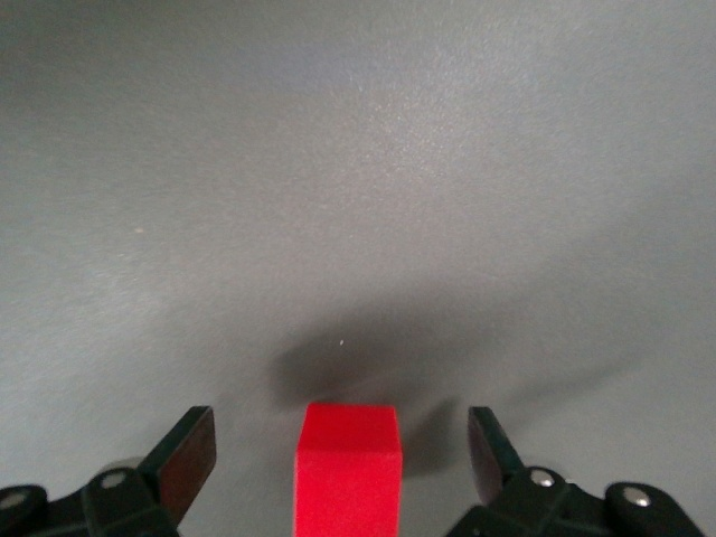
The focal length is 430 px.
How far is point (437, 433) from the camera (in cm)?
17.0
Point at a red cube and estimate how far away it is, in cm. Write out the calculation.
Position in the image: (349, 453)
Opposite edges: (294, 469), (401, 469)
Apparent size = 401 - 294 = 107 px
Physical size: about 3.2 cm
Depth = focal length * physical size / apparent size = 430 * 3.2 / 107 = 12.9 cm
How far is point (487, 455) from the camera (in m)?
0.12
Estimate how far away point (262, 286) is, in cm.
16.2
